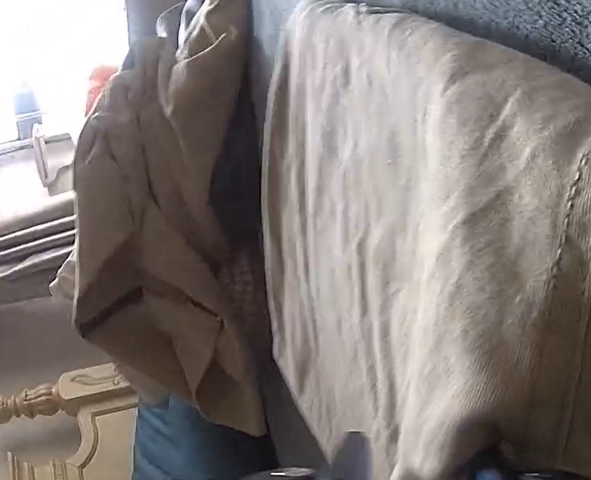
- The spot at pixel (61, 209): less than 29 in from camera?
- no
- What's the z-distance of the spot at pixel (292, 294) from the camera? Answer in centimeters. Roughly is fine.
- 33 cm
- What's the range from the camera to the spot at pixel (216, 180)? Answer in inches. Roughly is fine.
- 23 in
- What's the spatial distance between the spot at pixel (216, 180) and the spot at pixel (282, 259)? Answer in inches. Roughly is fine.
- 10 in
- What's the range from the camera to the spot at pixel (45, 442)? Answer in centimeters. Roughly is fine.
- 157 cm
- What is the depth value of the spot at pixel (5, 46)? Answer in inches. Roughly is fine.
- 85 in
